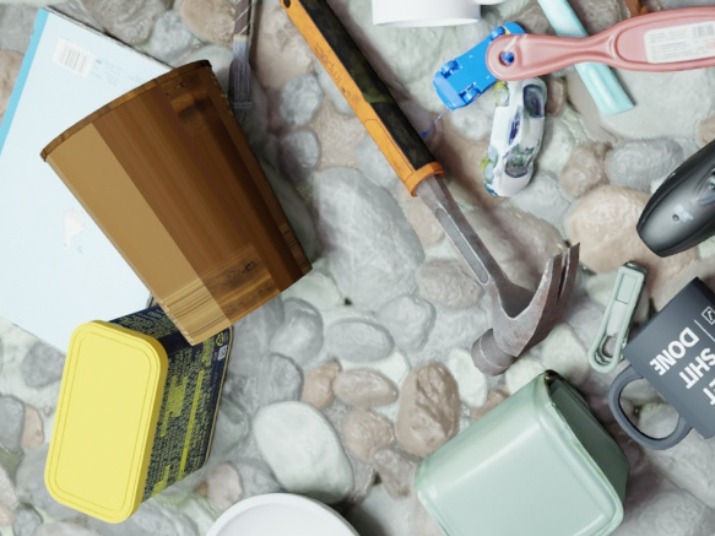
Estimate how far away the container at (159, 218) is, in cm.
80.3
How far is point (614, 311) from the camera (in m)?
0.757
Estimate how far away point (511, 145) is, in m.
0.760
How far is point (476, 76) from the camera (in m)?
0.783
